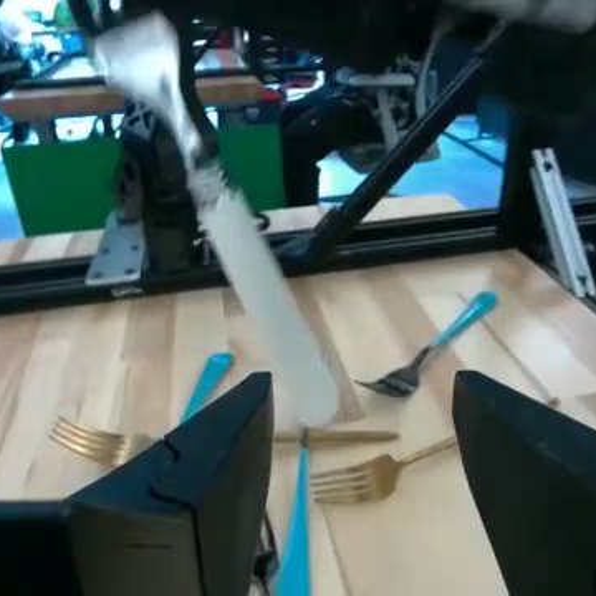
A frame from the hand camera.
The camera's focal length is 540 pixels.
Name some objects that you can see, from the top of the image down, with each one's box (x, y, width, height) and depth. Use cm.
green panel: [3, 139, 118, 98]; 158.0 cm
fork with blue handle: [356, 291, 142, 106]; 38.9 cm
gold fork: [50, 417, 349, 48]; 33.9 cm
gold fork: [311, 437, 146, 66]; 31.6 cm

